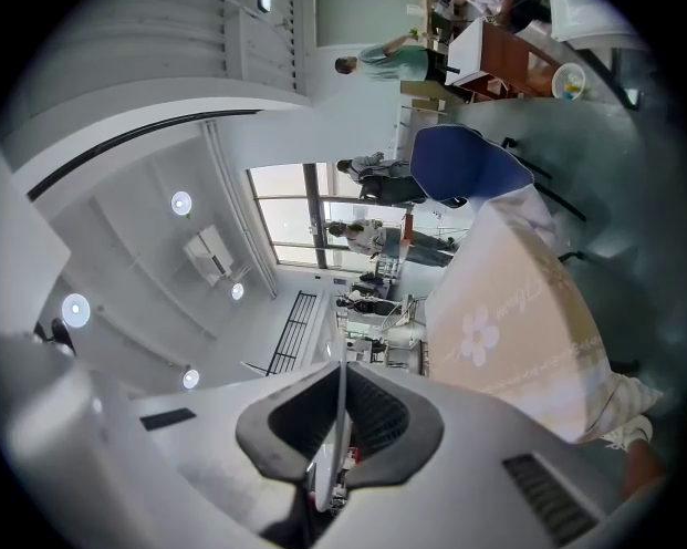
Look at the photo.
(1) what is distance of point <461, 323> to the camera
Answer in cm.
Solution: 48.6 cm.
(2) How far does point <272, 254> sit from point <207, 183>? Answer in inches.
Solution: 113.6 in.
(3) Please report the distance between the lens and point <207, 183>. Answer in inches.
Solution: 129.5 in.
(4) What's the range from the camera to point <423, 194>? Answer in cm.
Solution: 102.3 cm.
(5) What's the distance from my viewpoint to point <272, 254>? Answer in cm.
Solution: 545.8 cm.
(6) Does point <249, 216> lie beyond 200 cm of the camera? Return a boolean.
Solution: True
